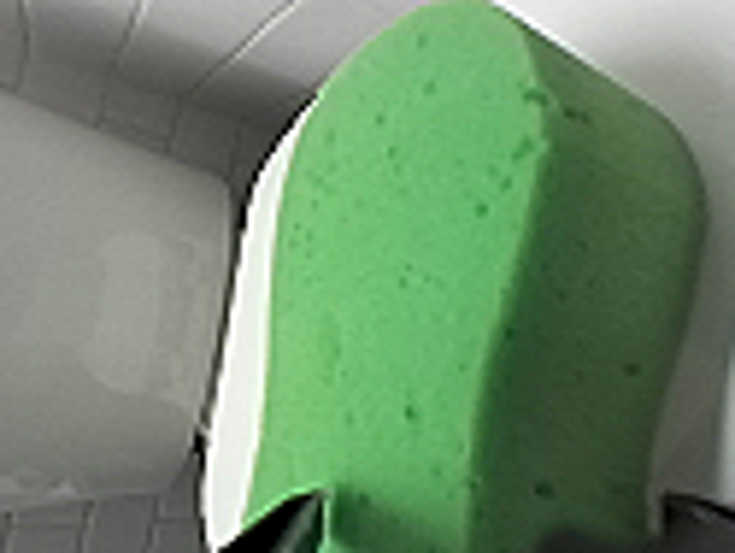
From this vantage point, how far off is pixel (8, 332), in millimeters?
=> 427 millimeters, roughly.
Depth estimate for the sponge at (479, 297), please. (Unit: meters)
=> It's about 0.097 meters away.
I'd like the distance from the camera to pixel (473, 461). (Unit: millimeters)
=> Maybe 93 millimeters.
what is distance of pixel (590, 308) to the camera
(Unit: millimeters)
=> 103 millimeters, roughly.
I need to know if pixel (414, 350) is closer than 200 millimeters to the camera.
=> yes
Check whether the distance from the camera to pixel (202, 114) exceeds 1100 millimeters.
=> no
